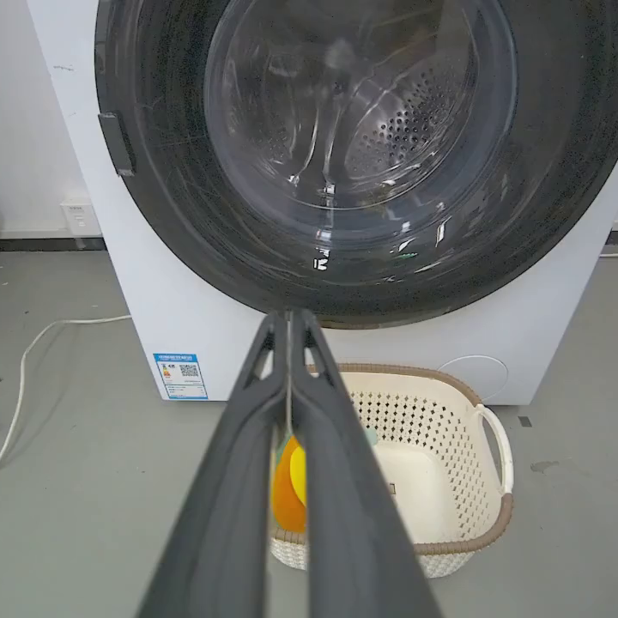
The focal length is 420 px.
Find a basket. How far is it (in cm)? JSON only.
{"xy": [416, 404], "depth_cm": 60.6}
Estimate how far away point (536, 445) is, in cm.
64.9
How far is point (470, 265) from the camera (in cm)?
46.3
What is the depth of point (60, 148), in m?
1.029
